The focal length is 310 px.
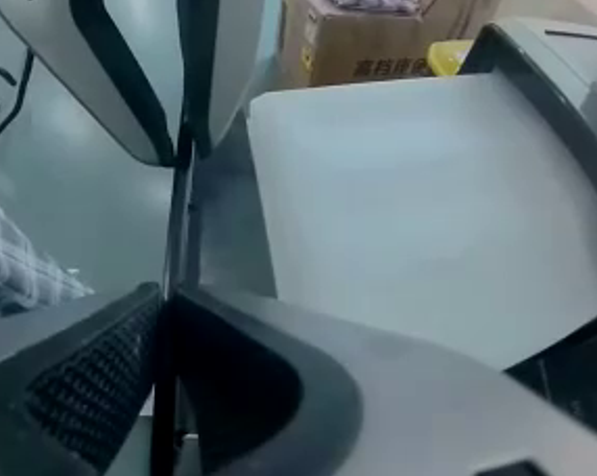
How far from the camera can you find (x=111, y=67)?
0.288 feet

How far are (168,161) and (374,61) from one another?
44.40 inches

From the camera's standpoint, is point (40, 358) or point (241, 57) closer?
point (40, 358)

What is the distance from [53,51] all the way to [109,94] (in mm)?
28

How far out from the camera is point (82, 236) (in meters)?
0.888

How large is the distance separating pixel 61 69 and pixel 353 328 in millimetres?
126

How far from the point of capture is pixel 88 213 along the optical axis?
3.006ft

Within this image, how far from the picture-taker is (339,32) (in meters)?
0.901

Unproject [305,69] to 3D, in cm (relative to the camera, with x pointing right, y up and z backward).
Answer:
(5.8, 59.4, -107.0)

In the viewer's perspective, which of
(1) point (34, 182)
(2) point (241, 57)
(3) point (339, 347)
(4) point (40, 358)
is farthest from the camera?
(1) point (34, 182)

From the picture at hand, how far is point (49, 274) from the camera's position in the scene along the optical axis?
29.3 centimetres

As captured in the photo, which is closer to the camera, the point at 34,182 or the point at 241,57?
the point at 241,57

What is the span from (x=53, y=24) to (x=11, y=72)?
1.777 metres

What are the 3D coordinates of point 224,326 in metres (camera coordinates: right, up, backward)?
(-0.020, -0.026, -0.092)

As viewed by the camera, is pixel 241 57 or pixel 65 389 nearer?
pixel 65 389

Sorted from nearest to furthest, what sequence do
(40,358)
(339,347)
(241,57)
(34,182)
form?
1. (40,358)
2. (339,347)
3. (241,57)
4. (34,182)

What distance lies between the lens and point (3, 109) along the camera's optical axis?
0.925 metres

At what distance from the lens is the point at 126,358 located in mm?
84

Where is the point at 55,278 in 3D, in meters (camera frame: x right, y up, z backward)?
(-0.272, -0.067, -0.305)

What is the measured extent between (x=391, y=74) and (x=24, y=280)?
124.6 cm

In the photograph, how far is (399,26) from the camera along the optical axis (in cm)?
92.7

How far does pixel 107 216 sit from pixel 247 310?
103.3 centimetres

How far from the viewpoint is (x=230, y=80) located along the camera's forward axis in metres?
0.109
